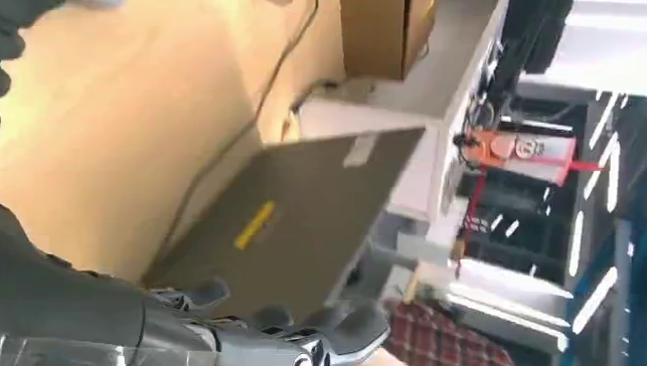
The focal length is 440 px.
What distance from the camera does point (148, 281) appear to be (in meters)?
0.491

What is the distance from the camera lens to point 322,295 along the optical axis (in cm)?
36.5

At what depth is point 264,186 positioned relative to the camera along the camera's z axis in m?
0.553

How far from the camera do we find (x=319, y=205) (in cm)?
47.4

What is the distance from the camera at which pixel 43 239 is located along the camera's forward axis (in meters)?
0.361

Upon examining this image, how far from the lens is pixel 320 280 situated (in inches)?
15.01

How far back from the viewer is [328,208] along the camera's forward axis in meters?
0.463

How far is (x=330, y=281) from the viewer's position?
1.229 ft

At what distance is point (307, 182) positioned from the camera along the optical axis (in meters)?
0.521
